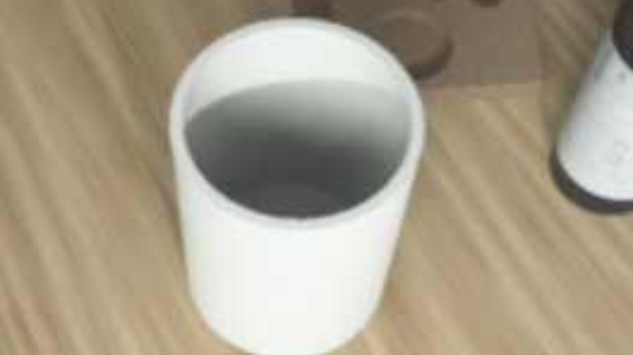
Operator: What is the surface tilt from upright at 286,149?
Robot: 0 deg
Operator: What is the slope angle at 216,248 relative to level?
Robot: 90 deg
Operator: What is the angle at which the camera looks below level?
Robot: 59 deg
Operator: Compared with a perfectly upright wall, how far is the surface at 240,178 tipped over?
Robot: 1 deg
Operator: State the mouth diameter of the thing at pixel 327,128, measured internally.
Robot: 7.5 centimeters
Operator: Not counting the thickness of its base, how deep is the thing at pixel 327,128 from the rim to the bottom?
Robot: 10.4 centimeters
